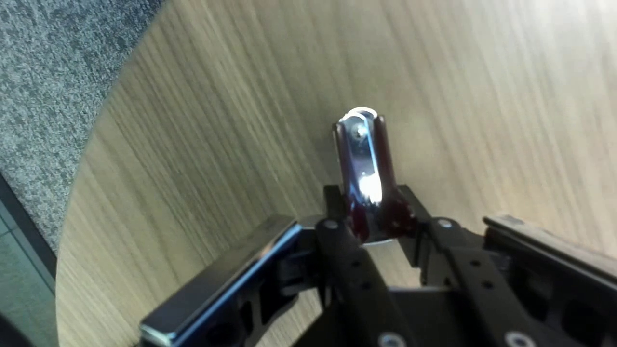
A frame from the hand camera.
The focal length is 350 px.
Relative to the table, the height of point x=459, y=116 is 0.0 centimetres.
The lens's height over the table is 18.0 centimetres.
